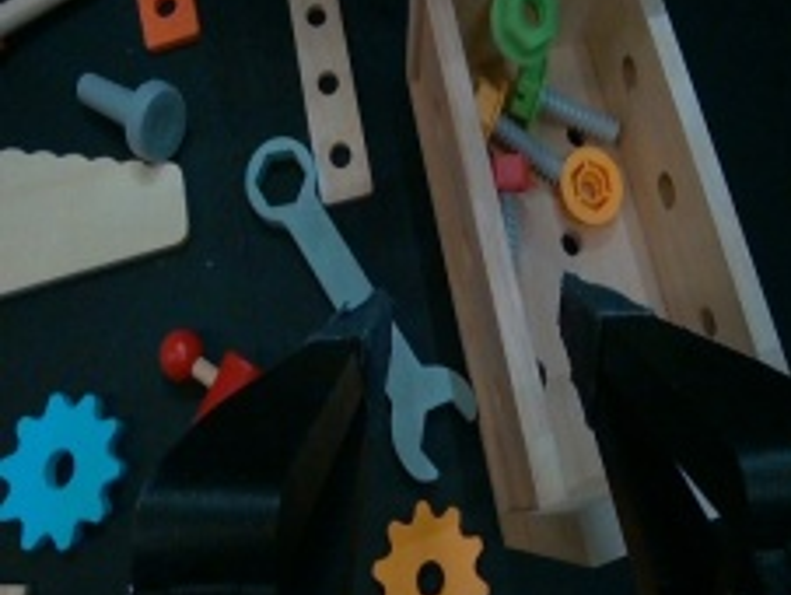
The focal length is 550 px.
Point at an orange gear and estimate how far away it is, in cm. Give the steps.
Pixel: (439, 579)
Opposite edges: (376, 582), (484, 582)
Apparent size = 484 - 376 = 108 px
True size ≈ 5.0 cm
Distance = focal length * true size / apparent size = 550 * 5.0 / 108 = 25.5 cm
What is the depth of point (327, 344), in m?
0.113
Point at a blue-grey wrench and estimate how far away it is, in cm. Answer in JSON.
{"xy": [344, 278], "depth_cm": 28.7}
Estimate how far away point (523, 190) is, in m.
0.306
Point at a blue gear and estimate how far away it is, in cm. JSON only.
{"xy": [54, 467], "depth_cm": 25.4}
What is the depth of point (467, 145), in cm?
24.3
